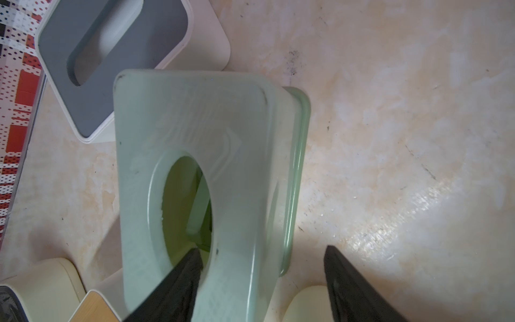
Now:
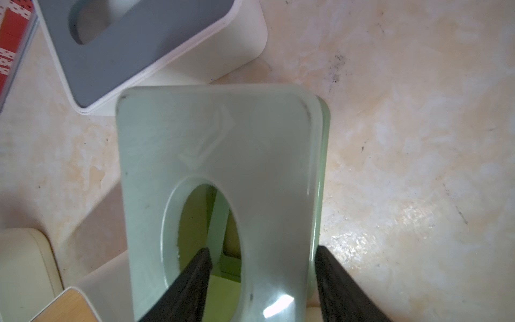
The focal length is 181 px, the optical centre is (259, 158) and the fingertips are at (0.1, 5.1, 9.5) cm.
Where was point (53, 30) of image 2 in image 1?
[56, 79]
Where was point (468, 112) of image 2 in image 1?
[413, 76]
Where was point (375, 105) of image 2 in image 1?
[331, 87]
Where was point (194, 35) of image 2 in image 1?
[164, 57]
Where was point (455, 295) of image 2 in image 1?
[440, 250]
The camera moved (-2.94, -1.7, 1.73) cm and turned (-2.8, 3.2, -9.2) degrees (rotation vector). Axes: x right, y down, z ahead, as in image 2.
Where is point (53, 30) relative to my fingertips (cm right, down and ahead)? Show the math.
Match in image 1: (56, 79)
Lens distortion: small
Corrected for the turn = (56, 79) rotated by (2.8, -3.2, 9.2) degrees = (43, 27)
Disparity in x = 43 - 53 = -10 px
Pixels from centre = 43 - 259 = -216 px
Depth = (focal length · move right - pixels from centre · move ahead) / disparity = (181 · (-2.94) - (-216) · 1.73) / (-10) = (-532.14 - (-373.68)) / (-10) = -158.46 / (-10) = 15.8 cm
Right of the camera ≈ -18.1 cm
Down from the camera ≈ -10.4 cm
Offset = (right, down, depth) - fingertips = (-18.1, -10.4, 15.8) - (0.1, 5.1, 9.5) = (-18.2, -15.5, 6.3) cm
If I closed now, would that point be between the fingertips? no
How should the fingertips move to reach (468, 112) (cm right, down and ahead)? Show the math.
Match in image 1: (413, 76)
Lens distortion: small
Corrected for the turn = (413, 76) rotated by (2.8, -3.2, 9.2) degrees = (410, 94)
Disparity in x = 410 - 468 = -58 px
Pixels from centre = 410 - 259 = 151 px
Depth = (focal length · move right - pixels from centre · move ahead) / disparity = (181 · (-2.94) - 151 · 1.73) / (-58) = (-532.14 - 261.23) / (-58) = -793.37 / (-58) = 13.7 cm
Right of the camera ≈ 16.0 cm
Down from the camera ≈ -3.3 cm
Offset = (right, down, depth) - fingertips = (16.0, -3.3, 13.7) - (0.1, 5.1, 9.5) = (15.9, -8.4, 4.2) cm
If I closed now, would that point be between the fingertips? no
